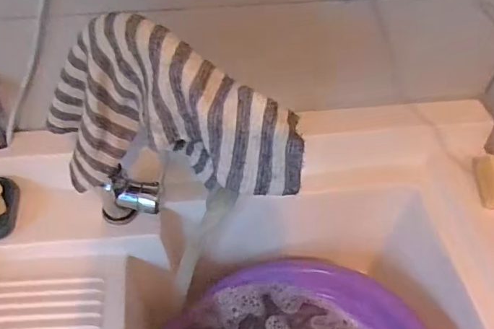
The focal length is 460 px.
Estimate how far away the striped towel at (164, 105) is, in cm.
41.2
